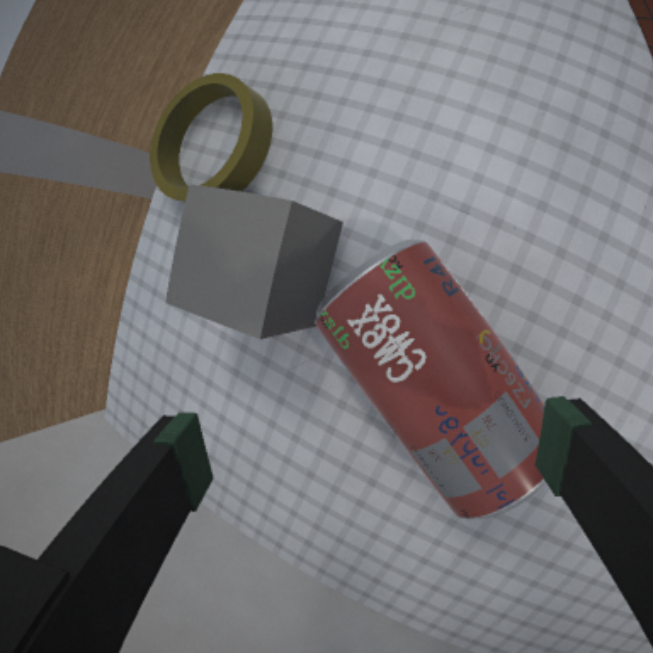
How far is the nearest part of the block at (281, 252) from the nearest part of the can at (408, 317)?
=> 1.5 centimetres
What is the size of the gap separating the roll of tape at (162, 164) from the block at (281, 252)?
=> 1.5 centimetres
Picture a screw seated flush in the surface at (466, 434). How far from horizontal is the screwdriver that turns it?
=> 85°
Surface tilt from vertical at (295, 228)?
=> 1°
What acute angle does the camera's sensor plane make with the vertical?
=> 66°
